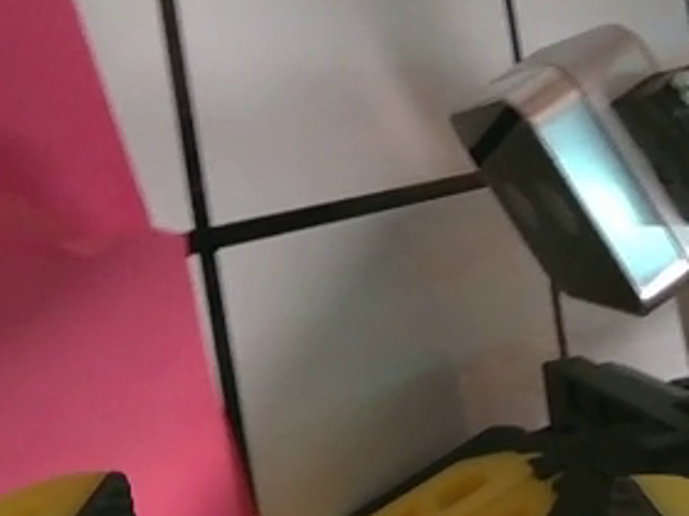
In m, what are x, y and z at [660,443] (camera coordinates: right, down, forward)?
(0.048, 0.028, 0.152)

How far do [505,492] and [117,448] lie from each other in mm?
61

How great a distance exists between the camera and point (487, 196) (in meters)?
0.22

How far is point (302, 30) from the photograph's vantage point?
0.18 m

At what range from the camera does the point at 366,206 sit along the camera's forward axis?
19.2 centimetres

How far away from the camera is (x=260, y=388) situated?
171mm

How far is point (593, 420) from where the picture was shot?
0.19m

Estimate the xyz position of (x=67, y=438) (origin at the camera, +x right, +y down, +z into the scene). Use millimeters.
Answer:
(-40, 26, 145)

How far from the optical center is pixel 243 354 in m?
0.17

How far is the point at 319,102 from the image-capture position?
0.603 feet

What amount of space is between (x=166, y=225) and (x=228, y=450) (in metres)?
0.04

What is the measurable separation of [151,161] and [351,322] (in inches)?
2.07

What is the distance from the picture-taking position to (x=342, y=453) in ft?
0.61

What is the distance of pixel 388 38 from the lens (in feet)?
0.65

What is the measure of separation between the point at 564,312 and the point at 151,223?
0.12 metres

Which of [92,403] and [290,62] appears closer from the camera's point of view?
[92,403]

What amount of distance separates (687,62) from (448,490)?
0.273 feet

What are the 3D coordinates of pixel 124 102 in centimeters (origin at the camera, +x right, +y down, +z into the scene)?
(-3.5, -2.5, 15.4)
